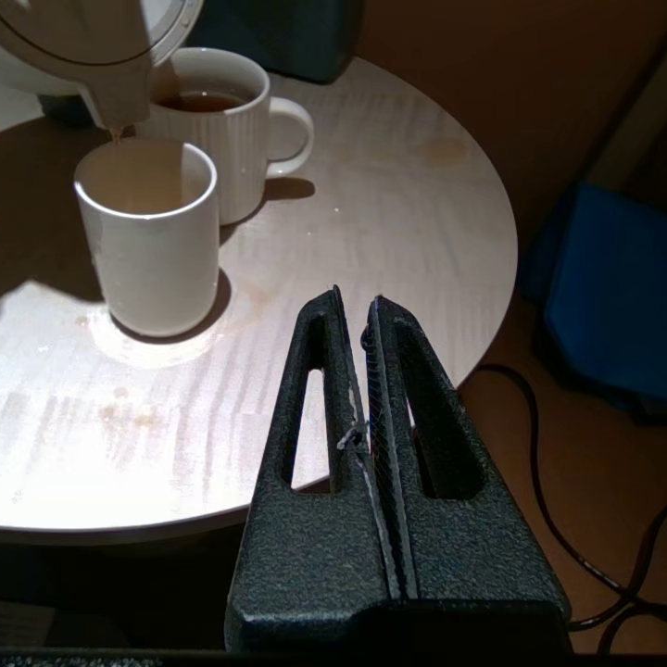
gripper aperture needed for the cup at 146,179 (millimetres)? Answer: about 70 mm
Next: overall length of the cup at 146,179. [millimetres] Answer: about 114 mm
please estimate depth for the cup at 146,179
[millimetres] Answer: about 343 mm
